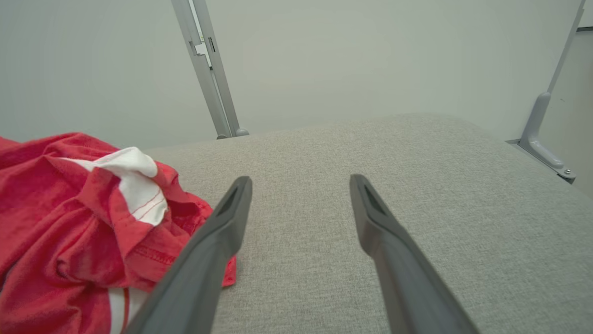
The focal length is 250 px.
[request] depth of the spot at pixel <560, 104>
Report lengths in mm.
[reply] 714 millimeters.
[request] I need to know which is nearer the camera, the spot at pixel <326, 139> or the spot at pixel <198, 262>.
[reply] The spot at pixel <198, 262>.
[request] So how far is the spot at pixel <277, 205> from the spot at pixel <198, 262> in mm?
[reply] 203 millimeters.
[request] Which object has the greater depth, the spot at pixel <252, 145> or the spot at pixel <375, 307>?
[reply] The spot at pixel <252, 145>.
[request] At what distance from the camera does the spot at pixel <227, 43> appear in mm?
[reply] 630 millimeters.
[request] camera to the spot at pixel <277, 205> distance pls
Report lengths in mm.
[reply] 271 millimeters.
